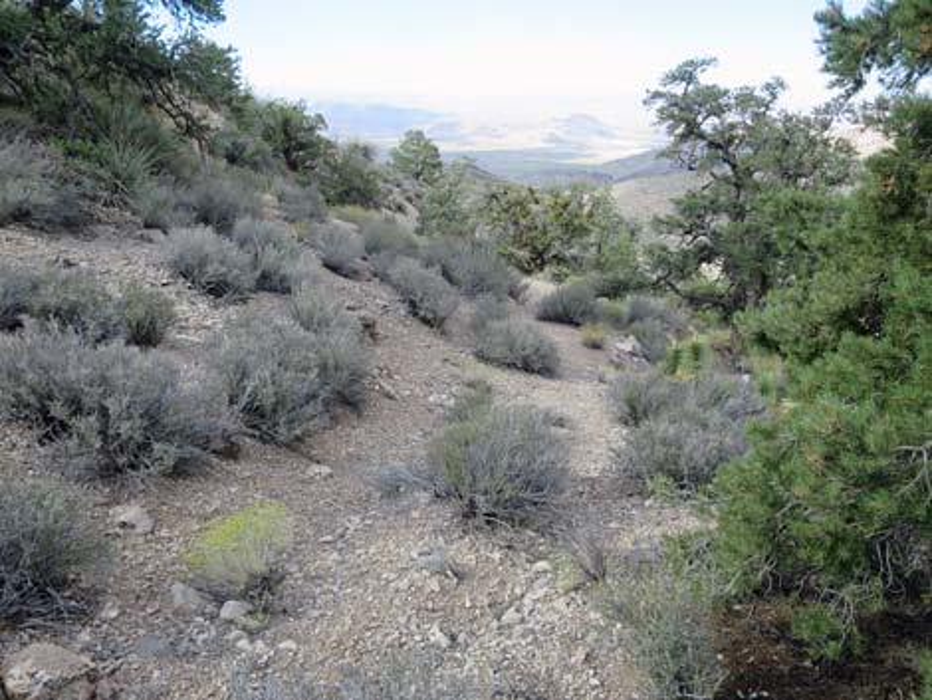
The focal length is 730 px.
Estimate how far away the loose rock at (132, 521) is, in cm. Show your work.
Opposite edges: (110, 513), (154, 524)
Real size ≈ 25.8 cm
Size in the image = sqrt((154 - 110)^2 + (524 - 513)^2) = 45 px
Distance = focal length * real size / size in the image = 730 * 25.8 / 45 = 418.5 cm
